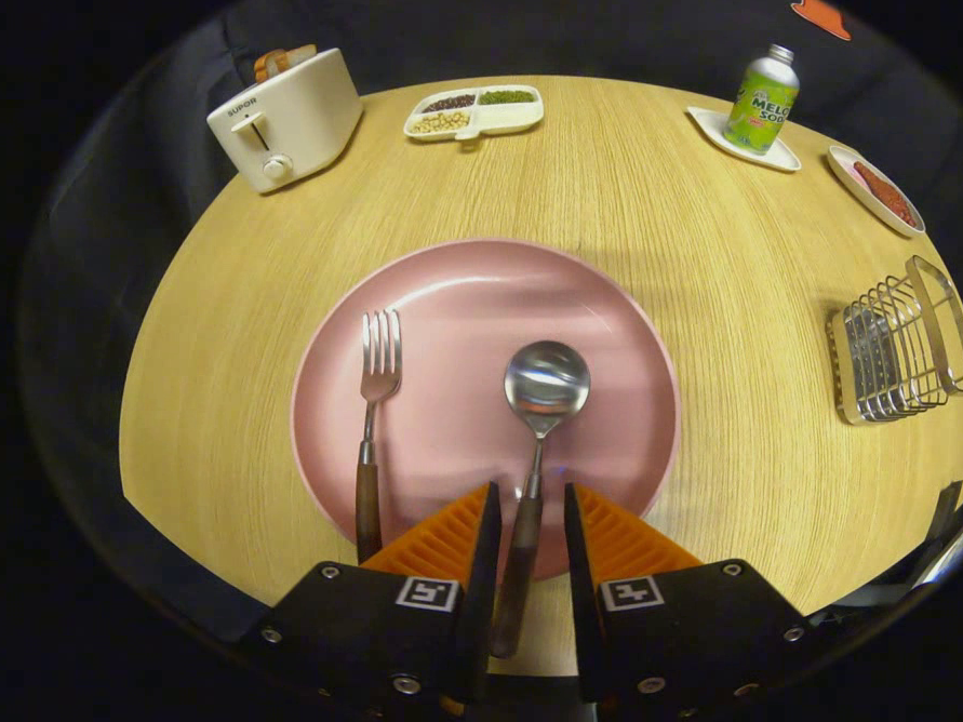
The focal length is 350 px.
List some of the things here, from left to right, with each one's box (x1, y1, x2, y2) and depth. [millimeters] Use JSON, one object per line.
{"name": "pink plate", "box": [292, 240, 679, 578], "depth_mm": 206}
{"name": "metal fork", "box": [356, 310, 402, 563], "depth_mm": 188}
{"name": "white divided tray", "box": [403, 84, 544, 142], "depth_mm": 301}
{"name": "metal spoon", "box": [491, 340, 590, 658], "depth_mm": 167}
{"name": "white dish", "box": [686, 107, 802, 173], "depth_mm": 318}

